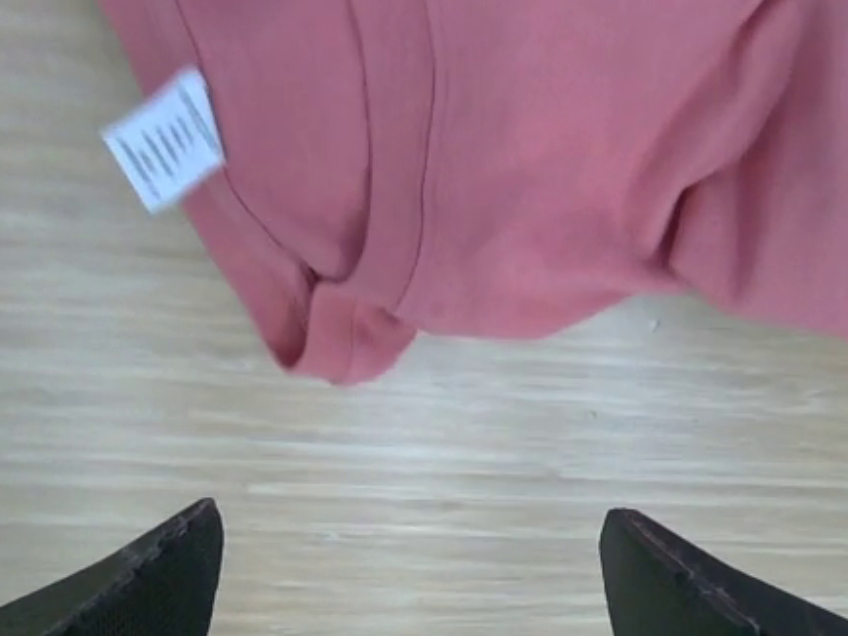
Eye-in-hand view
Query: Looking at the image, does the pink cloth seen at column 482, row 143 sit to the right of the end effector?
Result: Yes.
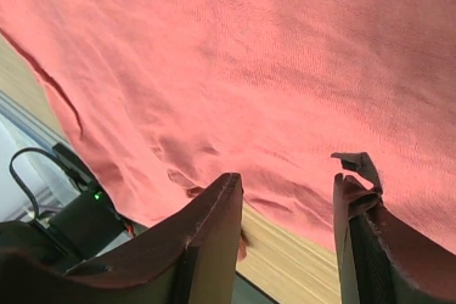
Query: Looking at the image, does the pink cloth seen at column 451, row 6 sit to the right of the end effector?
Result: Yes.
